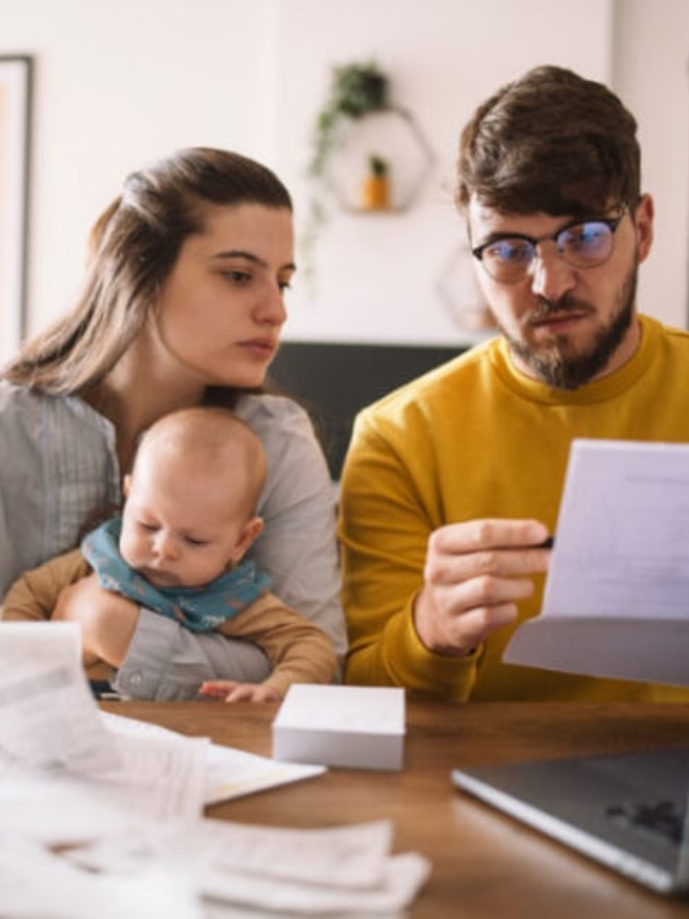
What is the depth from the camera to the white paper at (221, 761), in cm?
93.0
